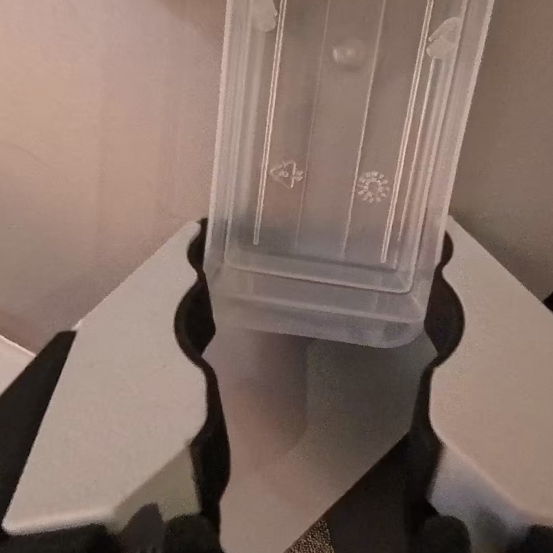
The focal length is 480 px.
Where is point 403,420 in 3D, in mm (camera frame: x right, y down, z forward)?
(46, 51, 168)

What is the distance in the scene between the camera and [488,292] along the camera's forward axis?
0.315 ft

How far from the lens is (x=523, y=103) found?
0.448 ft

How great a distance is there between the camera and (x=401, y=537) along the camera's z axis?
0.195 metres

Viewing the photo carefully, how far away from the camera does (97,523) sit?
6.3cm

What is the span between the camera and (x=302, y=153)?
0.146 m

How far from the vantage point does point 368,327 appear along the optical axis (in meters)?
0.122

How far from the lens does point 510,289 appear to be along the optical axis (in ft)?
0.314

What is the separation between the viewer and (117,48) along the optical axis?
14.4 centimetres

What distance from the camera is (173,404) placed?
0.078 m

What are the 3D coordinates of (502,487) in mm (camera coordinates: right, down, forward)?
(30, 28, 61)

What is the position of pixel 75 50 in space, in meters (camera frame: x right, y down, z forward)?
(-0.057, -0.065, 0.146)
